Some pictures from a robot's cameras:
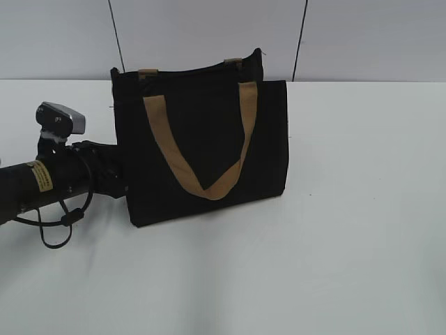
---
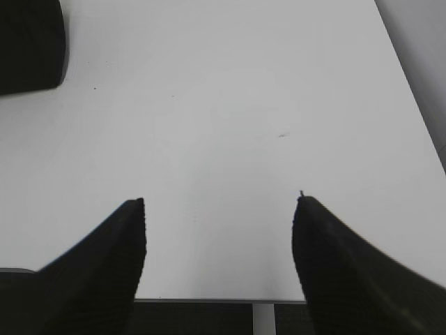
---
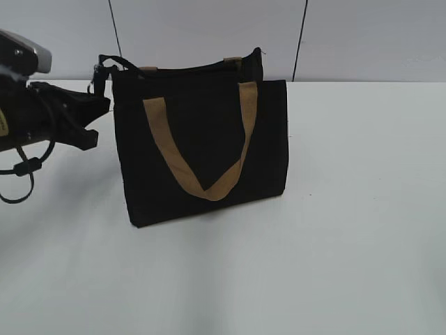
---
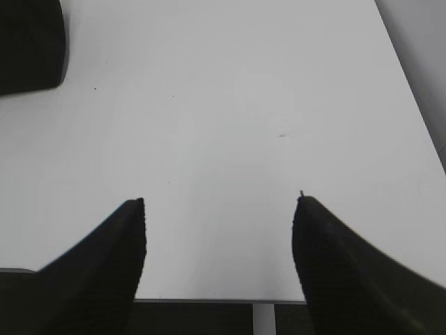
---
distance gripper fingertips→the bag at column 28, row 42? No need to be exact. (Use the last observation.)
Roughly 36 cm.
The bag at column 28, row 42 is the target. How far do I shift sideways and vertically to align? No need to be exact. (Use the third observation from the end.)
Left 20 cm and up 3 cm.
